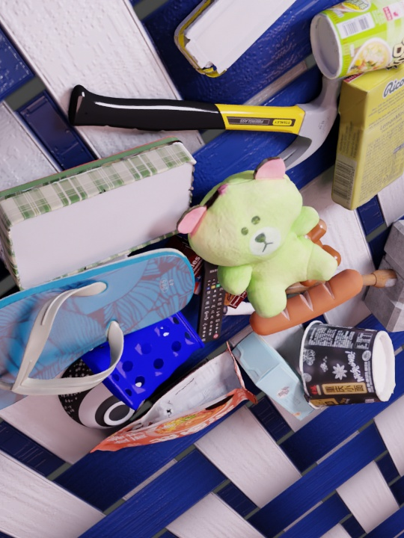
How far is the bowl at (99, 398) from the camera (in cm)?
89.2
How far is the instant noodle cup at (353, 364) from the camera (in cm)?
103.6
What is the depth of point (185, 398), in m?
0.90
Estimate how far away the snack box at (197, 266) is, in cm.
87.0
